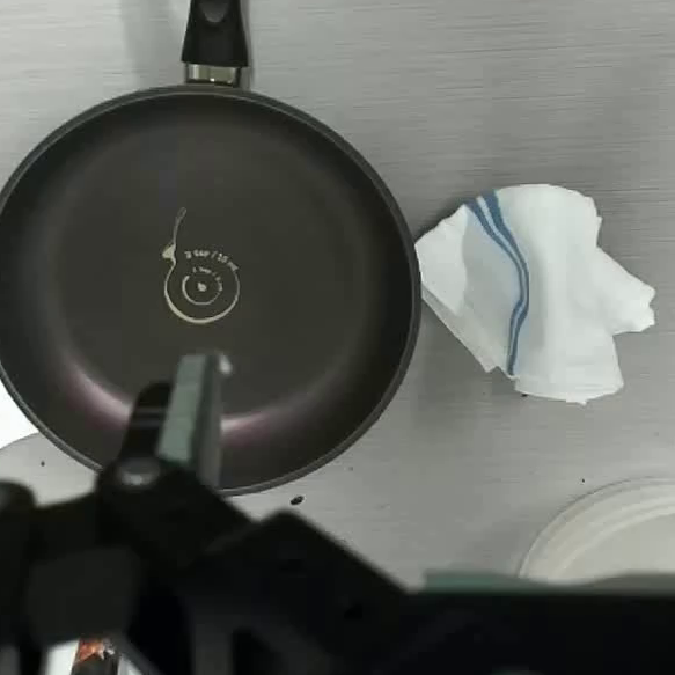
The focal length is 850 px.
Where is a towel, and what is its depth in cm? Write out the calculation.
Pixel: (533, 294)
Opposite edges: (471, 351), (601, 250)
Apparent size = √((601 − 471)² + (351 − 250)²) = 165 px
Real size ≈ 12.4 cm
Depth = focal length × real size ÷ apparent size = 850 × 12.4 ÷ 165 = 63.9 cm
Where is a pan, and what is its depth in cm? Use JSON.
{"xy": [198, 228], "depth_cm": 63.9}
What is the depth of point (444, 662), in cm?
7.5
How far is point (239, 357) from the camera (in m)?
0.674
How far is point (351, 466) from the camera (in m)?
0.715
